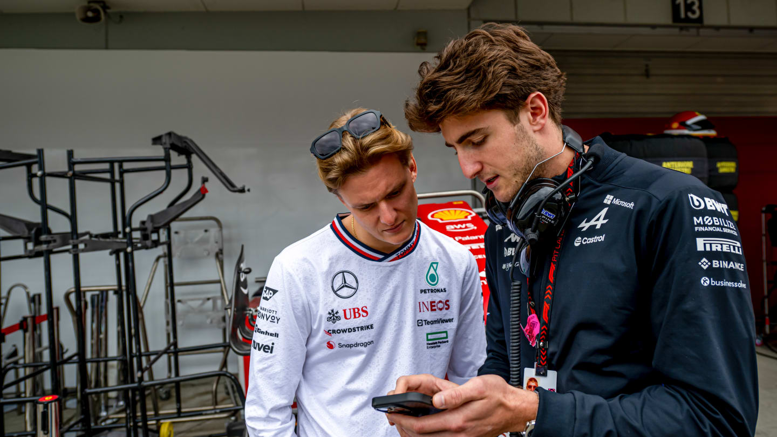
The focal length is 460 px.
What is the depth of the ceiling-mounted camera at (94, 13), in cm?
456.2
